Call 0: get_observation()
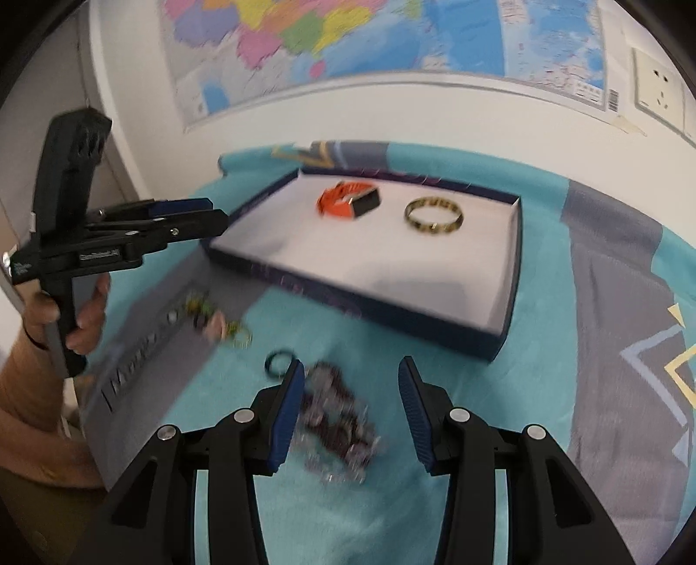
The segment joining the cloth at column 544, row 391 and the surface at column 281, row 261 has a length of twenty-four centimetres.
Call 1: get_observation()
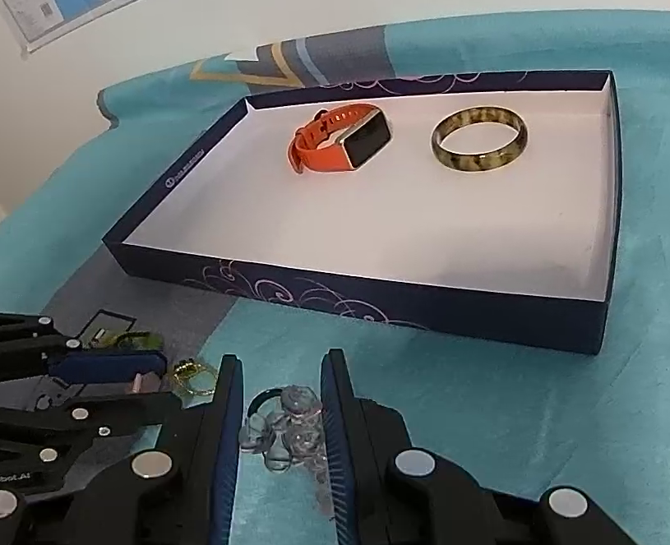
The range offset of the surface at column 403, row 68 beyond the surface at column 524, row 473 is twenty-four centimetres.
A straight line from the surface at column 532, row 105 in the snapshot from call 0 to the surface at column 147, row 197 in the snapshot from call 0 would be one hundred fifty-four centimetres long.
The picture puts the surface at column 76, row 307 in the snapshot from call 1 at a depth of thirty-two centimetres.
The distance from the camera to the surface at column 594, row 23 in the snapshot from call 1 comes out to thirty centimetres.
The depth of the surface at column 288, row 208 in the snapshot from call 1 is thirty-two centimetres.
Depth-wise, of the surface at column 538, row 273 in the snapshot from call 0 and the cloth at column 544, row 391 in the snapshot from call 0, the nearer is the cloth at column 544, row 391 in the snapshot from call 0.
